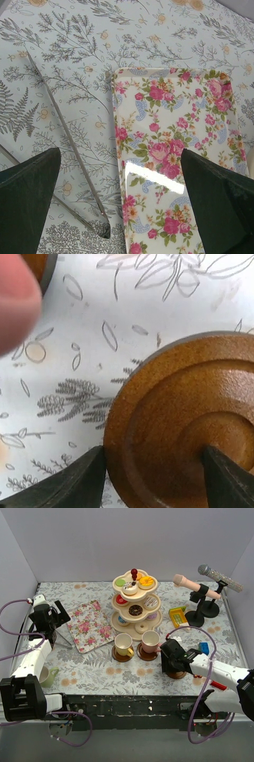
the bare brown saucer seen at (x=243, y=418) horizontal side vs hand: right
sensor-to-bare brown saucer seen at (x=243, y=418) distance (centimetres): 14.2
